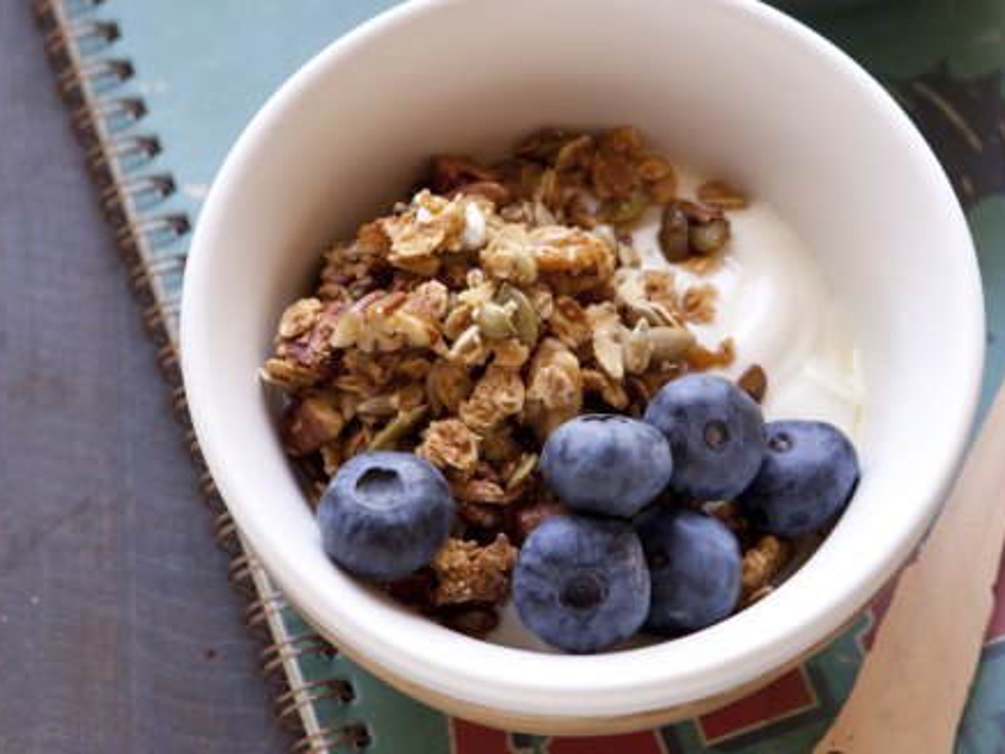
**Find the depth of the blueberry at [580, 582].**
11.5 in

**Find the depth of the point at [28, 139].**
14.9 in

**Find the depth of the granola.**
12.0 in

